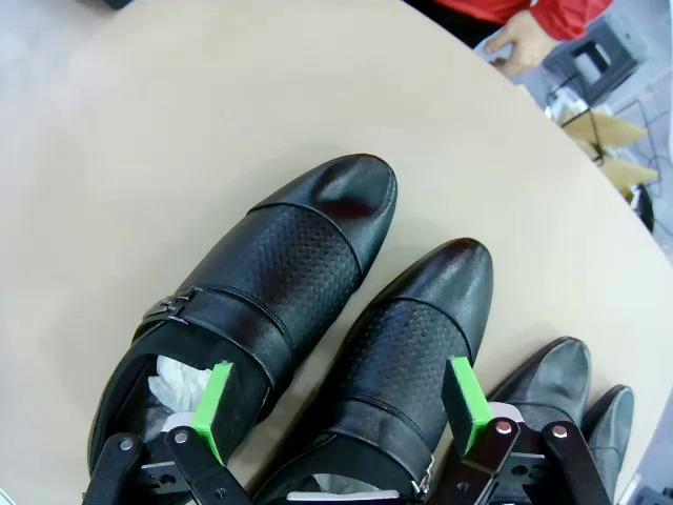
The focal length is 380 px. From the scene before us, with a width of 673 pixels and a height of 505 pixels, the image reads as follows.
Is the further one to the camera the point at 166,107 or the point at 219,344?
the point at 166,107

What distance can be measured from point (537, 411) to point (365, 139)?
9.51 inches

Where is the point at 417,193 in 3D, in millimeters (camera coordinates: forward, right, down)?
(286, 62, -51)

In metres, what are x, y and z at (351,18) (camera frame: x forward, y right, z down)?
(0.304, 0.014, -0.223)

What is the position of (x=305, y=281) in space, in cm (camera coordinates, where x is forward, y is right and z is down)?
(20.4, -1.7, 1.1)

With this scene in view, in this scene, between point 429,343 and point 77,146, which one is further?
point 77,146

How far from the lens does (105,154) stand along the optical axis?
251 millimetres

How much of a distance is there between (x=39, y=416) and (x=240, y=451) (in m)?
0.17

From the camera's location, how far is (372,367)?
20.3cm

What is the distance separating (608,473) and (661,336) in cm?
18.9

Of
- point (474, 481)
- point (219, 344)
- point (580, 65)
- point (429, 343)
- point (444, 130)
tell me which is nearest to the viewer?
point (474, 481)

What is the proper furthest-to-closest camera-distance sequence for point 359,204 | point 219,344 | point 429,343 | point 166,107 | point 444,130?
1. point 444,130
2. point 166,107
3. point 359,204
4. point 429,343
5. point 219,344

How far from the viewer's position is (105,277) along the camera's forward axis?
239 millimetres

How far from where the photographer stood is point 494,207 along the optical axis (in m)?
0.29

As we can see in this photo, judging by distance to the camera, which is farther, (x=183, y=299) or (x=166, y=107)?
(x=166, y=107)

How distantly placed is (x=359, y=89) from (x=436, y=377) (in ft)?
0.74

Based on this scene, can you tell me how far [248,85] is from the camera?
0.911 feet

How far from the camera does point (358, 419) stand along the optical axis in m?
0.17

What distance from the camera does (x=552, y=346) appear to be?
26.2cm

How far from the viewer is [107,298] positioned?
0.24 meters

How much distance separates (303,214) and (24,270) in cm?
22.7

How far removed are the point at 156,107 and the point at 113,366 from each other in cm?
19.9

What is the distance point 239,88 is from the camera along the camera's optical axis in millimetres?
276
